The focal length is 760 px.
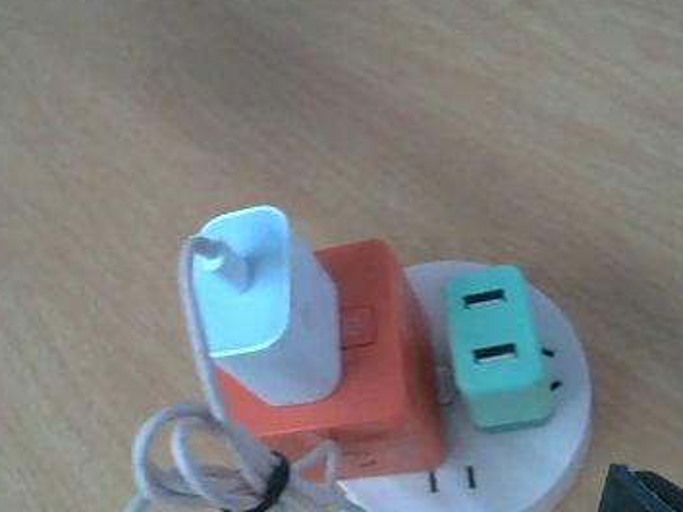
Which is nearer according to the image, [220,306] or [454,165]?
[220,306]

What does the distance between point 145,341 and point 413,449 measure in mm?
164

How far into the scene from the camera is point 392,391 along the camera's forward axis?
21.5 centimetres

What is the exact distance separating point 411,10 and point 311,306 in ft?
0.827

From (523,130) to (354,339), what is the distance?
170 mm

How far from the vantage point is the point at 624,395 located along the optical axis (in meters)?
0.285

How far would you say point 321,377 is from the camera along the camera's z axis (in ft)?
0.695

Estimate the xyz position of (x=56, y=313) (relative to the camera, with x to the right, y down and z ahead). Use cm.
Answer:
(-14.5, 3.0, 37.7)

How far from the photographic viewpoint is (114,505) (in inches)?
12.54

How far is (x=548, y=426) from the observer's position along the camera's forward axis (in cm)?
25.7

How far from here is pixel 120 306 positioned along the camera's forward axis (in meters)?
0.368

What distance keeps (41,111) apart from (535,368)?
360mm

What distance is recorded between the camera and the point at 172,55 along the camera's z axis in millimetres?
447

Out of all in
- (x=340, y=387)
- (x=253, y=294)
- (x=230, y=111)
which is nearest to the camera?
(x=253, y=294)

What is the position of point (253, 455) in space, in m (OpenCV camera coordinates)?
(-0.020, 0.044, 0.169)

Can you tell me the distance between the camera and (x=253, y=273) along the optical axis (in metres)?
0.196

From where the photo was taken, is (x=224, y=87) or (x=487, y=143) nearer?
(x=487, y=143)

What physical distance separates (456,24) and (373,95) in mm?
58

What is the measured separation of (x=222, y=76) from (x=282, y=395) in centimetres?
25.9

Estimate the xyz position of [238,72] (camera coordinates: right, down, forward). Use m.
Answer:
(-0.058, -0.103, 0.423)

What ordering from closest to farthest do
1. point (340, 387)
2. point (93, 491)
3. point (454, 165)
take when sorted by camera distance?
point (340, 387) < point (93, 491) < point (454, 165)

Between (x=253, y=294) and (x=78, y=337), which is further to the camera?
(x=78, y=337)

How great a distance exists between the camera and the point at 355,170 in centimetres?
36.8
